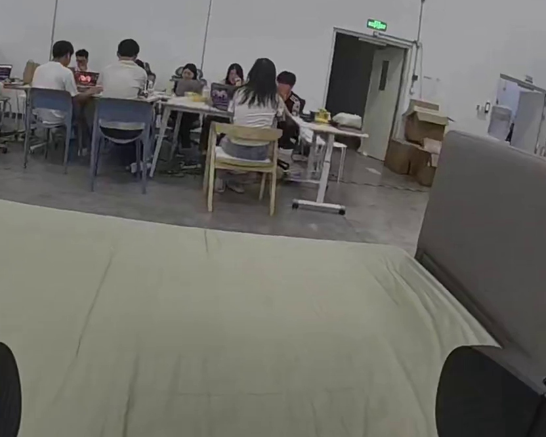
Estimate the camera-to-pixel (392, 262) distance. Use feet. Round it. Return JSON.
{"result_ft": 5}
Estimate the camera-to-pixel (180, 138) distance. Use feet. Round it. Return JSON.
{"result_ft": 15}
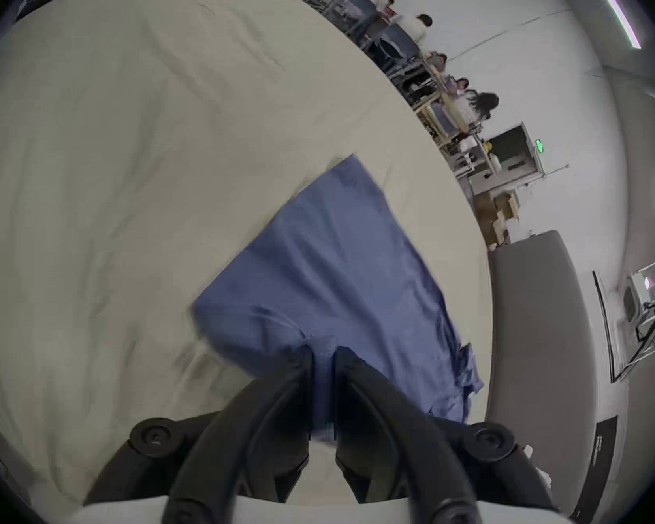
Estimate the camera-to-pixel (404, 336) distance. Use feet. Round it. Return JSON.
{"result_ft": 1}
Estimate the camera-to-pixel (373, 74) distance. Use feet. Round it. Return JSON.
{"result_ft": 2}
